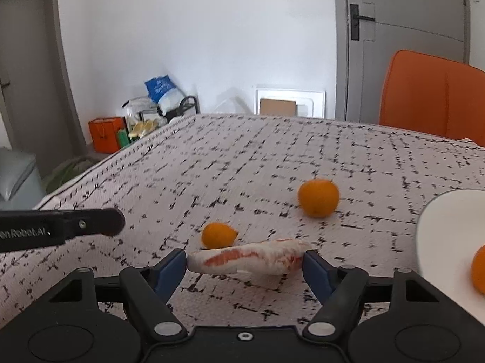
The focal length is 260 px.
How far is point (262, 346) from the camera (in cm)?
5.2
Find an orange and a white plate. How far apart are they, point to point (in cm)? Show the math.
Orange: at (318, 196), depth ≈ 22.3 cm
White plate: at (464, 220), depth ≈ 17.4 cm
Gap in the image plane ≈ 13.6 cm
Depth gap = 22.3 − 17.4 = 4.9 cm
Straight-line distance = √(gap in the image plane² + depth gap²) = √(13.6² + 4.9²) = 14.5 cm
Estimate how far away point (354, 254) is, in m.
0.194
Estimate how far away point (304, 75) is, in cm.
151.5
